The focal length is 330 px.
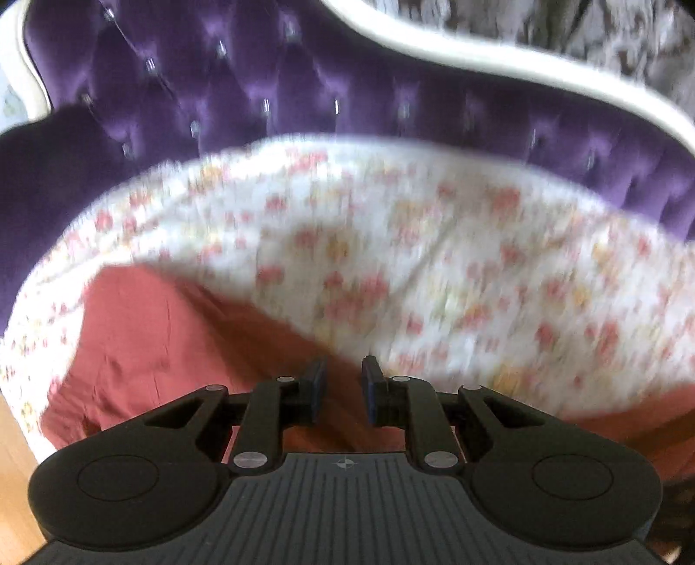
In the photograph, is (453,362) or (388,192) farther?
(388,192)

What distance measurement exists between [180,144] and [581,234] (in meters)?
0.557

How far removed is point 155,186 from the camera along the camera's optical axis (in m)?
0.347

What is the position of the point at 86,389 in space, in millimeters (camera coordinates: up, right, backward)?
(-66, -179, -165)

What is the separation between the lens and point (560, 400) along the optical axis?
0.194m

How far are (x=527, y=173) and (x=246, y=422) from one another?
0.454 m

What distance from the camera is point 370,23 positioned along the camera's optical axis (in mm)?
330

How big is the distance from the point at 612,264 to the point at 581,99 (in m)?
0.237

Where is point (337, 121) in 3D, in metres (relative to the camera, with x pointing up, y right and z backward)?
(0.241, -0.010, -0.414)

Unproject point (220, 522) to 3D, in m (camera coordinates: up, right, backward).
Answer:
(-0.040, -0.022, -0.044)

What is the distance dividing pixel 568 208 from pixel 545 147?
0.095m

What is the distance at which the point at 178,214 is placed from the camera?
1.048 ft

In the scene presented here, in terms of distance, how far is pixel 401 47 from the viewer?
0.342m

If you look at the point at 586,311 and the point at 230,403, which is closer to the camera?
the point at 230,403

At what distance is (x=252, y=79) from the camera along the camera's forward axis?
36.3 centimetres

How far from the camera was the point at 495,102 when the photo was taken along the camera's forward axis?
34.7 centimetres

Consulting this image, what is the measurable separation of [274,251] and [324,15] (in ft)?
1.116

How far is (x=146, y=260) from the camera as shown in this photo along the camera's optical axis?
0.896 feet

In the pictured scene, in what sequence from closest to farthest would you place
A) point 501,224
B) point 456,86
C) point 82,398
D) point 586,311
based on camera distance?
point 82,398, point 586,311, point 501,224, point 456,86

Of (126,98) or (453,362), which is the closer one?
(453,362)

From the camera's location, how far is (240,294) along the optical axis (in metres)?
0.248

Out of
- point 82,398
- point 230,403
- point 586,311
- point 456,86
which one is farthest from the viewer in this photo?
point 456,86

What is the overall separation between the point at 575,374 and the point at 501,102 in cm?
34.8
